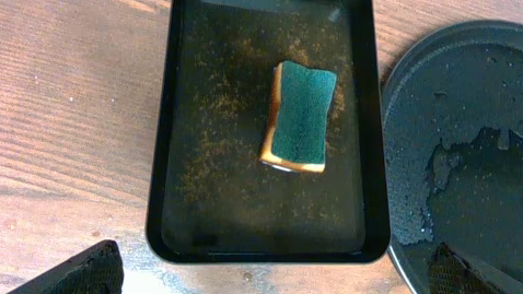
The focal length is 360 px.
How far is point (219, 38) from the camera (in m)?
0.34
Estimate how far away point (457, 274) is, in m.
0.08
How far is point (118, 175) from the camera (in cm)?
28.6
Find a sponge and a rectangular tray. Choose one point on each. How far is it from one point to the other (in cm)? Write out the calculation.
Sponge: pixel (300, 116), depth ≈ 30.1 cm
Rectangular tray: pixel (170, 156), depth ≈ 29.5 cm
Difference across the image ≈ 11.4 cm
Depth difference = 30.1 - 29.5 = 0.6 cm
Distance = √(difference across the image² + depth difference²) = √(11.4² + 0.6²) = 11.4 cm
